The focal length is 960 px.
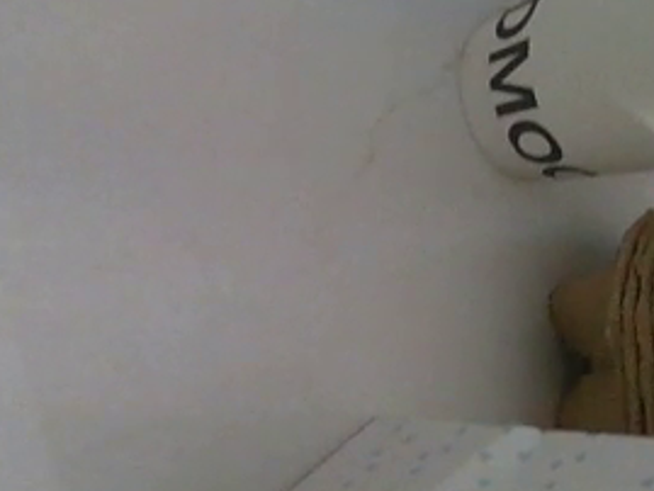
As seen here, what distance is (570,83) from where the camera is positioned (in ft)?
1.03

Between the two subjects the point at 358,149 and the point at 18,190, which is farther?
the point at 358,149

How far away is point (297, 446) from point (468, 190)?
11.5cm

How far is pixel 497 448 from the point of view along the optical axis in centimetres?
25.1

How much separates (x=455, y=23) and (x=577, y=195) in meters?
0.09

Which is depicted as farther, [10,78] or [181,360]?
[181,360]

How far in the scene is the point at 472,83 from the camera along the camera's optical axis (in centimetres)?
34.2

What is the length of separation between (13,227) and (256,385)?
8.5cm

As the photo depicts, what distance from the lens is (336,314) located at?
11.70 inches

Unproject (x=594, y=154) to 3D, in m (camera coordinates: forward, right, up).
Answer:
(0.327, 0.085, 0.029)

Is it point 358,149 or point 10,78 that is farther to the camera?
point 358,149

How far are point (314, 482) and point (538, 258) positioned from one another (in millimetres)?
136

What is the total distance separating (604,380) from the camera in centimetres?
34.4

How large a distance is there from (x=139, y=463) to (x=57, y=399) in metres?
0.03

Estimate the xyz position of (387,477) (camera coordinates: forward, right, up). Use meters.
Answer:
(0.258, 0.016, -0.062)

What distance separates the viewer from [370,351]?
0.30 meters

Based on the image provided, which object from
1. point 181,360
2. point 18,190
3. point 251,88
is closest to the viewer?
point 18,190

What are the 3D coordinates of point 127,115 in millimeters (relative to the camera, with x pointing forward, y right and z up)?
(256, -54, 35)

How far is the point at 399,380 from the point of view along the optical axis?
311 millimetres

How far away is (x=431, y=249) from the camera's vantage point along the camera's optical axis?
32.9cm

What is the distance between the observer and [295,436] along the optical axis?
28.1cm

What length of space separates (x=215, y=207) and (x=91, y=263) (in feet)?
0.14

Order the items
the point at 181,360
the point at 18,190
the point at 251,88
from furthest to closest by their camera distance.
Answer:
the point at 251,88, the point at 181,360, the point at 18,190
